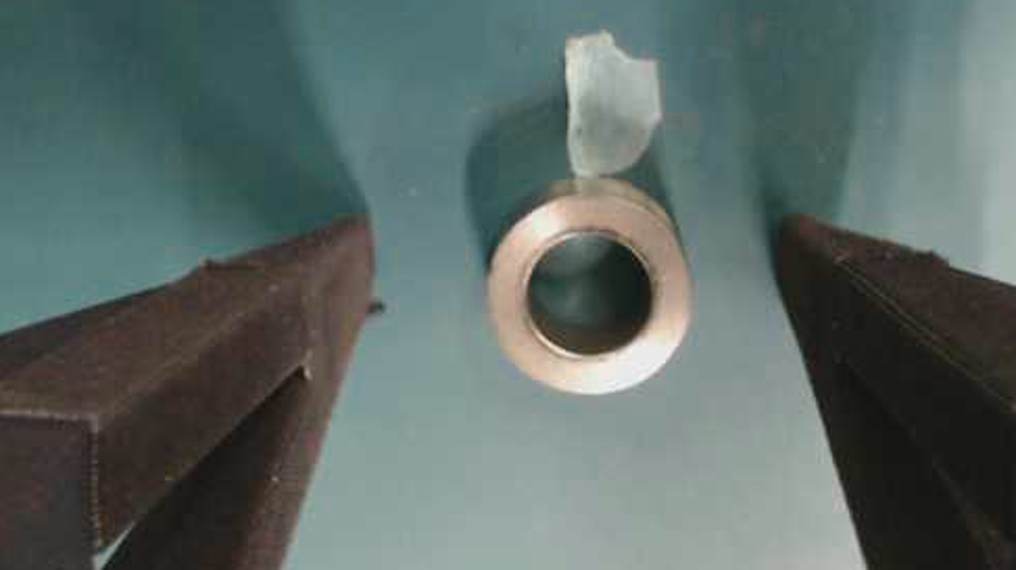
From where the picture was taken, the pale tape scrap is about 5.8 inches away.
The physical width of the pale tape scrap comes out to 0.4 inches.
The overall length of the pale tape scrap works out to 0.6 inches.
